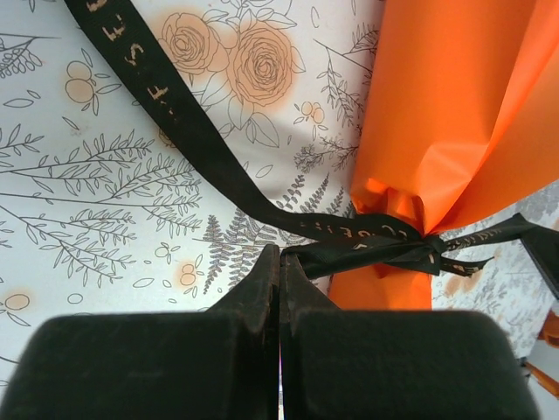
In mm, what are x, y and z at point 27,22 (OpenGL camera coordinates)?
(-93, 71, -127)

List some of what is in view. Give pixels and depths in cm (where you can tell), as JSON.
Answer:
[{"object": "flowered tablecloth", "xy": [87, 175], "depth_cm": 15.3}, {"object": "ribbon strand", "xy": [349, 254]}, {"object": "orange paper", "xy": [454, 114], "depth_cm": 19.0}, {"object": "knot", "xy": [432, 244], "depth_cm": 21.8}]

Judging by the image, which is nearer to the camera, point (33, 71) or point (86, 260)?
point (33, 71)

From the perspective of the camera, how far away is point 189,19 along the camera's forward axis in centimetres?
15.7

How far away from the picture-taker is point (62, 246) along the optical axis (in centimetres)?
15.6

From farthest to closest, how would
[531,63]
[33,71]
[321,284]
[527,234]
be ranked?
[527,234] → [321,284] → [531,63] → [33,71]

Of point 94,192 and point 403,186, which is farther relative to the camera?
point 403,186

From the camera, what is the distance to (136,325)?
0.109 feet

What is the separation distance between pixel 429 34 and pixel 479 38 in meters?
0.03

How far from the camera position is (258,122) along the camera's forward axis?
193mm

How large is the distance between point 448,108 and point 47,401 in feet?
0.69

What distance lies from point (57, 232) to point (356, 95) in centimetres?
18.9

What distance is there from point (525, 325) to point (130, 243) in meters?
0.68

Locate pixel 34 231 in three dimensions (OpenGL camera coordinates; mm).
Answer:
(-106, -9, -148)

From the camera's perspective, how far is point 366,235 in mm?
197

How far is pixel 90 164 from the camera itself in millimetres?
152

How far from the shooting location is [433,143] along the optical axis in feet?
0.64

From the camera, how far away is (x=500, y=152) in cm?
21.9
